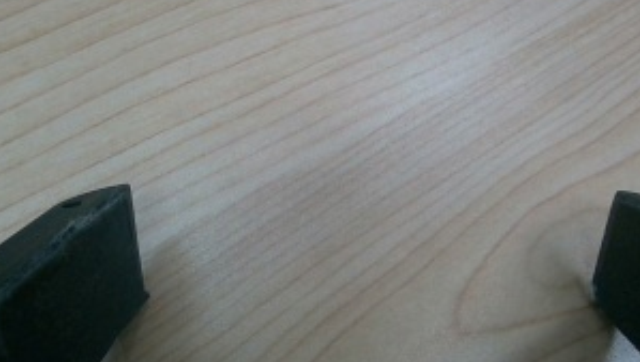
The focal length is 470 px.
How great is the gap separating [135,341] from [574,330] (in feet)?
0.290

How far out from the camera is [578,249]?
0.100m

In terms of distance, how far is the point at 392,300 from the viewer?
0.312 feet

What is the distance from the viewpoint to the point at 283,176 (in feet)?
0.352

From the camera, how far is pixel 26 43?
12.4 cm

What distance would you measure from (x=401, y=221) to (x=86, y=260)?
2.47 inches

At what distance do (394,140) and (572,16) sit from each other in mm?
66

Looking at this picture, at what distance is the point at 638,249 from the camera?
75 mm

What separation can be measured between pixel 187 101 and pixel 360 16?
0.053 metres

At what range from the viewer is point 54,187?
0.349ft

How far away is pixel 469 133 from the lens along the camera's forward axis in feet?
0.370

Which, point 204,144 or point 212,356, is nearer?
point 212,356

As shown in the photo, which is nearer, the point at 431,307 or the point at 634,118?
the point at 431,307

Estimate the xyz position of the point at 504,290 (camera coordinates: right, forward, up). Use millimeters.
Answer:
(39, 96, -23)

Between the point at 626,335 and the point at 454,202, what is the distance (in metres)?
0.041

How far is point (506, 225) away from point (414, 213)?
0.067 feet

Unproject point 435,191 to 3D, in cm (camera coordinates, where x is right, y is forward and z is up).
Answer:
(2.6, 10.6, -0.2)

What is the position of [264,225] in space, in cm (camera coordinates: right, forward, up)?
(-1.2, 10.2, -1.0)

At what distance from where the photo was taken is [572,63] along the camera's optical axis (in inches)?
4.82

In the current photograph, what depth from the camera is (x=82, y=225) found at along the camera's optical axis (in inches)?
2.72
